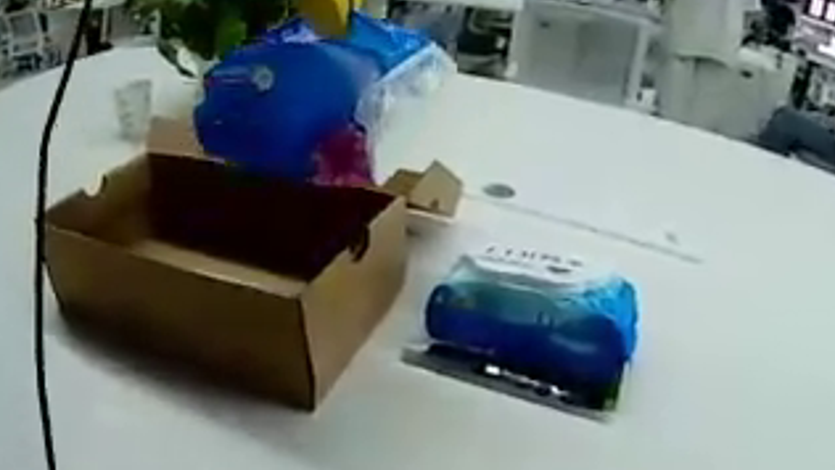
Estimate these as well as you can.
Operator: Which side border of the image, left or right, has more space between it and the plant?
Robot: Right.
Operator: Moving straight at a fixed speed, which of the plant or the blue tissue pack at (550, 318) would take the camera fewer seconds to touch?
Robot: The blue tissue pack.
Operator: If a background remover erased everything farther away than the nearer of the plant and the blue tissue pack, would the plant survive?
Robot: No.
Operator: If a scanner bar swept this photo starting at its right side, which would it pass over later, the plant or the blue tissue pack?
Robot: The plant.
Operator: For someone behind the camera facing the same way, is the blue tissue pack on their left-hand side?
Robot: No.
